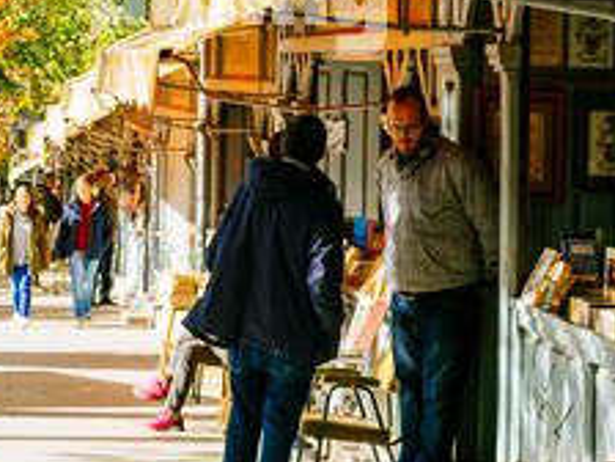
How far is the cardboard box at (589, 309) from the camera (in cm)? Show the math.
Endpoints: (567, 306), (606, 306)
True size ~ 15.0 cm
Apparent size = 606 - 567 = 39 px
Focal length ~ 2310 px
Distance = focal length * true size / apparent size = 2310 * 15.0 / 39 = 888.5 cm
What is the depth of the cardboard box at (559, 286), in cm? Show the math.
Endpoints: (567, 261), (550, 312)
True size ~ 21.7 cm
Apparent size = sqrt((567 - 550)**2 + (312 - 261)**2) = 54 px
Distance = focal length * true size / apparent size = 2310 * 21.7 / 54 = 928.3 cm
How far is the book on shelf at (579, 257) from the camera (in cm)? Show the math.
Endpoints: (582, 234), (582, 279)
True size ~ 18.4 cm
Apparent size = 279 - 234 = 45 px
Distance = focal length * true size / apparent size = 2310 * 18.4 / 45 = 944.5 cm
